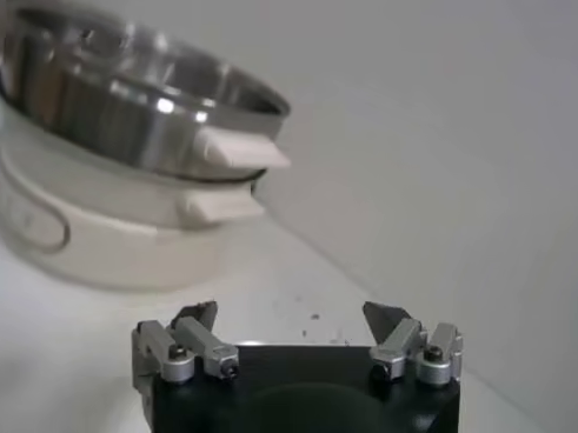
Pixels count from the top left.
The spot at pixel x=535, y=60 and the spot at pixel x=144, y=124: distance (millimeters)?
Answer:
The distance is about 431mm.
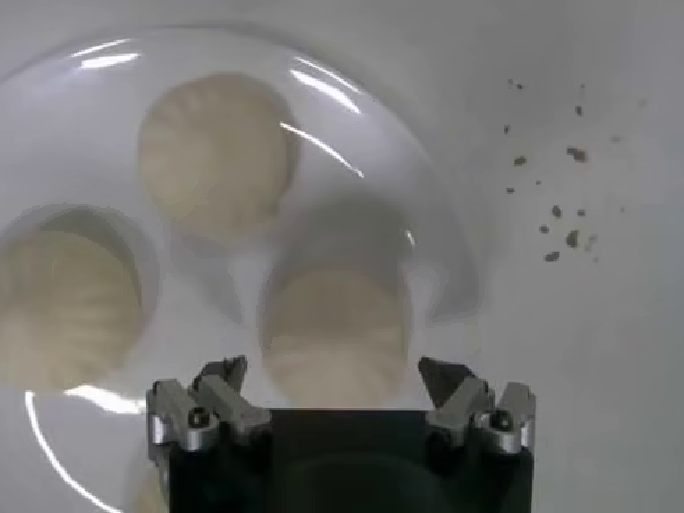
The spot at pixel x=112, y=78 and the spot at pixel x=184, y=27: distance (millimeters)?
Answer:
The distance is about 56mm.
